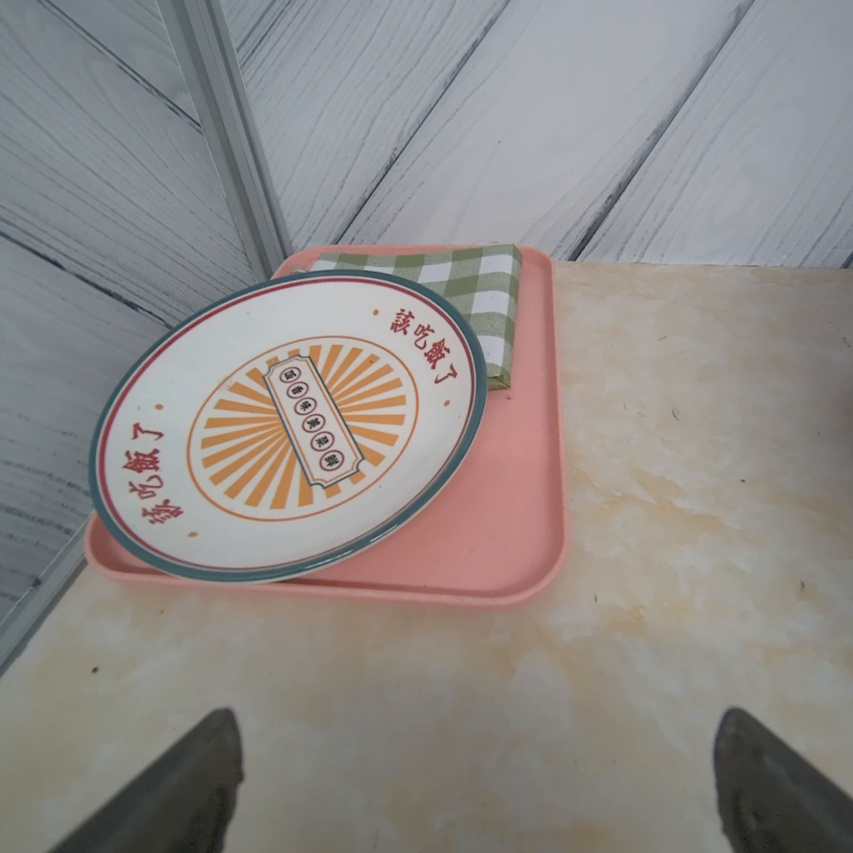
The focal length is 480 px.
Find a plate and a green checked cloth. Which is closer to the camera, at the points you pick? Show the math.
Plate: at (286, 428), depth ≈ 25.5 cm
Green checked cloth: at (476, 276), depth ≈ 34.3 cm
Comparison: 25.5 < 34.3
Closer to the camera: plate
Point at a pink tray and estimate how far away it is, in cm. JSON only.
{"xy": [480, 549], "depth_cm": 21.4}
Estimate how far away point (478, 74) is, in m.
0.35
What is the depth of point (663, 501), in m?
0.23
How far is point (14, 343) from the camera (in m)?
0.26
